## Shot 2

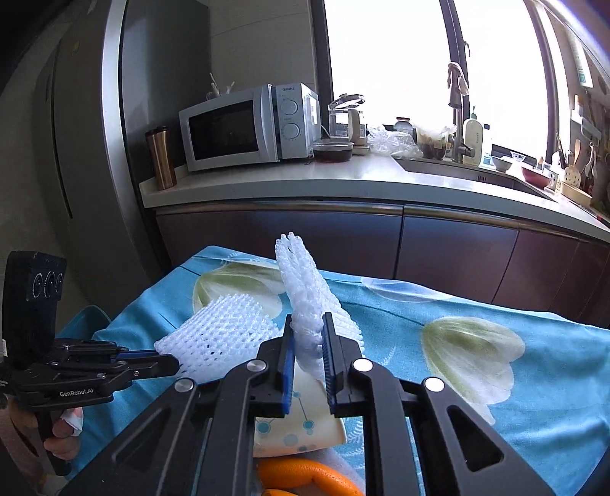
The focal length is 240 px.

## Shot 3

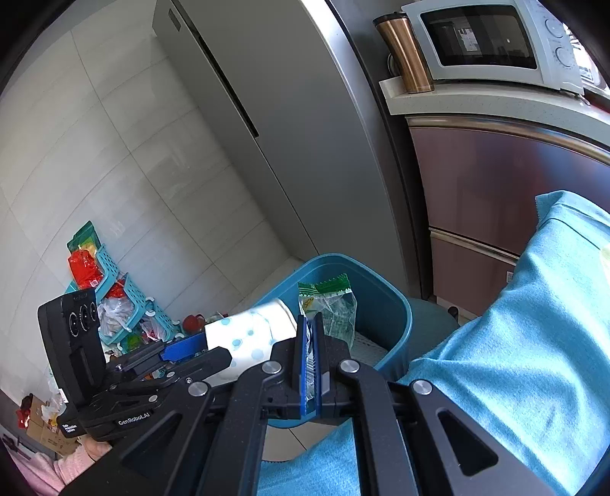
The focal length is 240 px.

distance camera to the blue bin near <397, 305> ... 10 inches.
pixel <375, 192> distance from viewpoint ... 22 inches.
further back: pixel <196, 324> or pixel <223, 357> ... Pixel <196, 324>.
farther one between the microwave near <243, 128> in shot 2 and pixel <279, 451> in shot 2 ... The microwave near <243, 128> in shot 2.
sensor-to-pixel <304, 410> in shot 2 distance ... 6 inches.
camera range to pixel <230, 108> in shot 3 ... 29 inches.
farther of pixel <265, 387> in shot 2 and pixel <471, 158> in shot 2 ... Pixel <471, 158> in shot 2.
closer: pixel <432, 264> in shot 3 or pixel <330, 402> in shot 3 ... Pixel <330, 402> in shot 3.
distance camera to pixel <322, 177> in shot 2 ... 20 inches.
